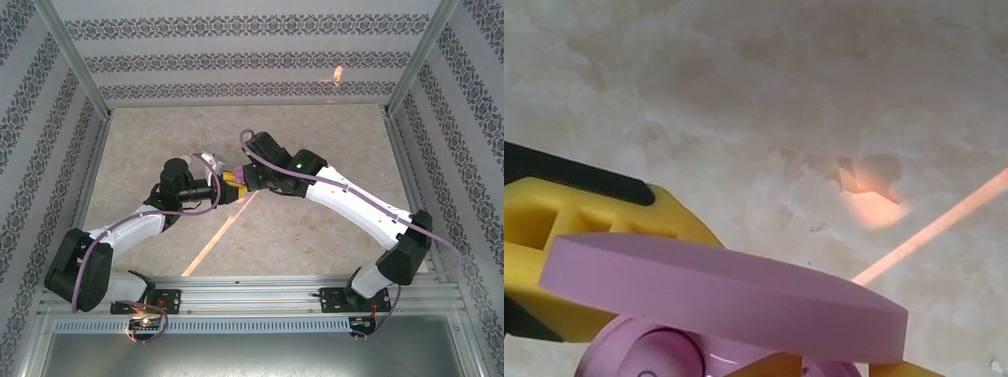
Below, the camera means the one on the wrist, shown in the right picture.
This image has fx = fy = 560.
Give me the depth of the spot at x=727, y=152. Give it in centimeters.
36.2 centimeters.
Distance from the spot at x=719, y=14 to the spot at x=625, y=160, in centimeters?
11.6 centimeters.
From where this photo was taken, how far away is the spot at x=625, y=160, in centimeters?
38.5 centimeters.
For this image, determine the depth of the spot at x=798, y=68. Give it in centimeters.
35.5 centimeters.
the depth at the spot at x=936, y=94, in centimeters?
32.3 centimeters.
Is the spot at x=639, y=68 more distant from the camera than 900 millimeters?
No.
